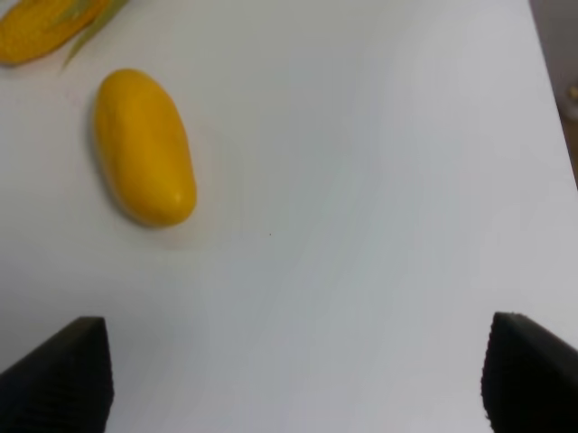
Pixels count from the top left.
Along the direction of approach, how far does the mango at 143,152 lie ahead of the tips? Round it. About 0.22 metres
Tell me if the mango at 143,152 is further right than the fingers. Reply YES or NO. NO
